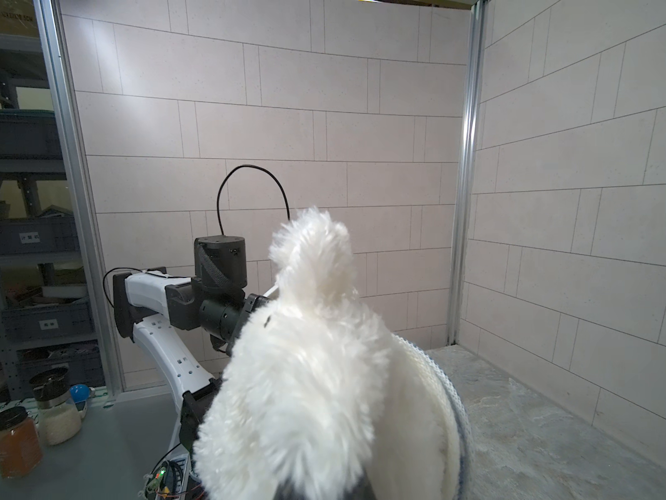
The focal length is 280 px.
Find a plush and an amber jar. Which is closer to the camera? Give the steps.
Plush: at (327, 412), depth ≈ 6.8 cm
Amber jar: at (13, 436), depth ≈ 48.3 cm
Compare the depths: 6.8 < 48.3
Answer: plush
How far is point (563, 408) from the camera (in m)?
0.655
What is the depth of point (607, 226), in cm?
56.1
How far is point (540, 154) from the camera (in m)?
0.674
